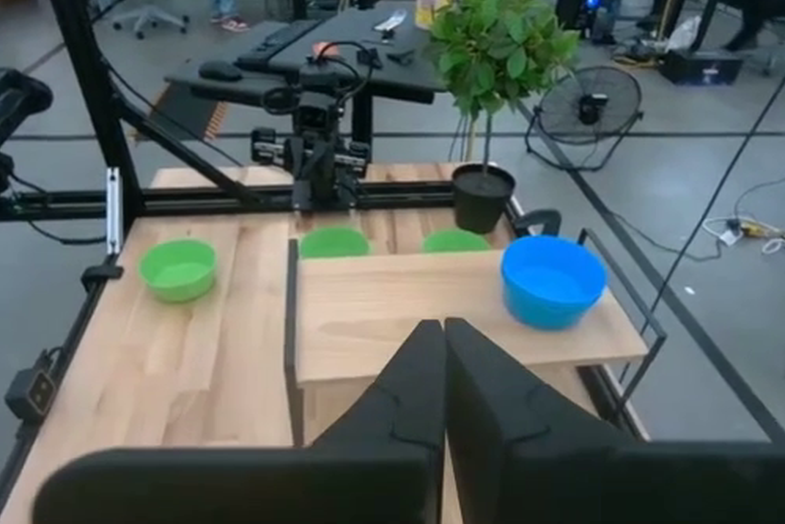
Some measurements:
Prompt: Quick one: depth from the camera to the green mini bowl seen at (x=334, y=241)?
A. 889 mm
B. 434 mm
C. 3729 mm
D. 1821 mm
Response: A

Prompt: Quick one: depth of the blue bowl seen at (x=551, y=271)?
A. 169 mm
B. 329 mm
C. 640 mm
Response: C

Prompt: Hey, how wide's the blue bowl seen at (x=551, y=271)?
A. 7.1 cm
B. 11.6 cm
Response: B

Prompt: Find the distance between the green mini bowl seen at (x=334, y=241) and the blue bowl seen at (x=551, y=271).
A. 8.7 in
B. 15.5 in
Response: B

